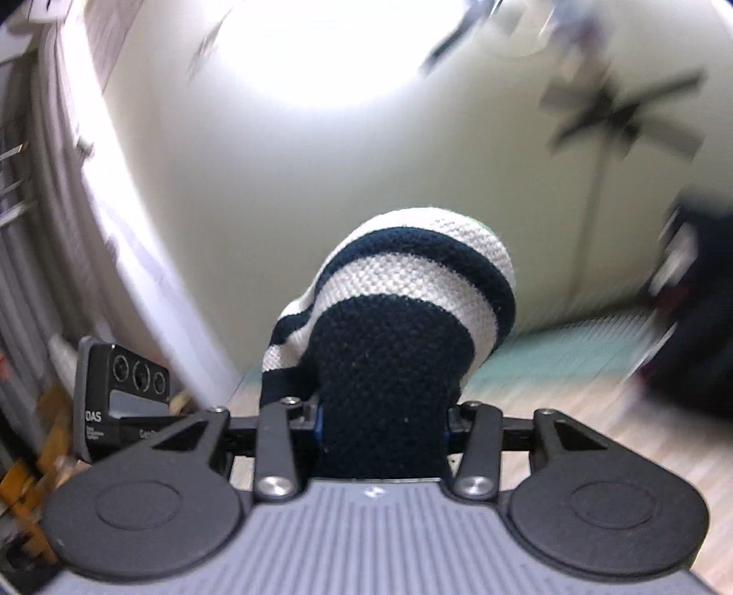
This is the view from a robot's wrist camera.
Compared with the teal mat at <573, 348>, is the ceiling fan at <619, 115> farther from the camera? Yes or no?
No.

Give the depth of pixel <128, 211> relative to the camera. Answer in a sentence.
The range from the camera to pixel <128, 211> is 76.8 cm.

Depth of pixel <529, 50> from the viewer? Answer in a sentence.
The camera sees pixel <529, 50> at a depth of 27.1 cm.

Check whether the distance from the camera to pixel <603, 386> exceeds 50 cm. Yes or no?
No.

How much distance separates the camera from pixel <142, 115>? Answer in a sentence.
Looking through the camera, pixel <142, 115> is about 56.5 cm away.

